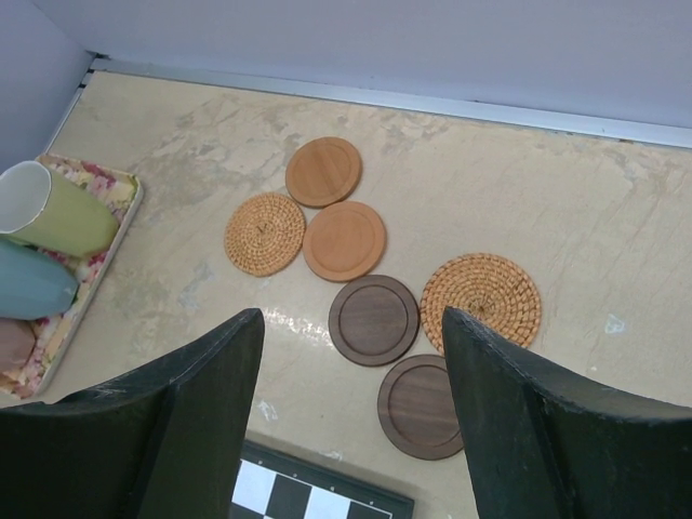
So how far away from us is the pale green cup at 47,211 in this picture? 42.9 centimetres
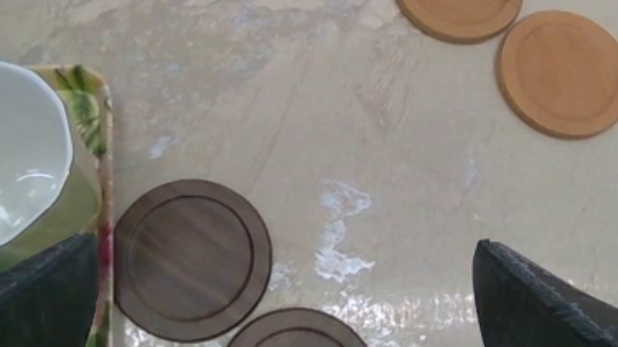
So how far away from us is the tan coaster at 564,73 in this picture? 41.6 centimetres
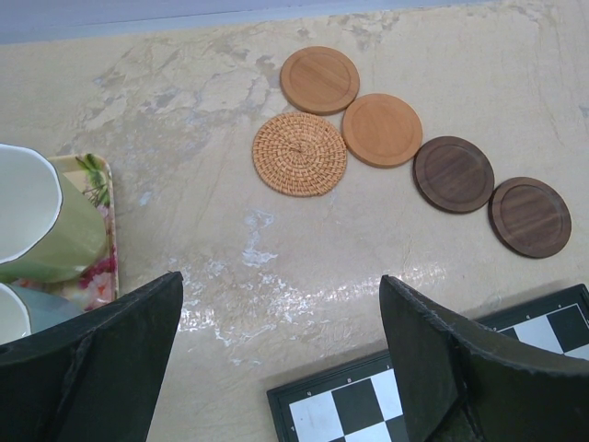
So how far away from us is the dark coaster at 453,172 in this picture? 38.3 centimetres
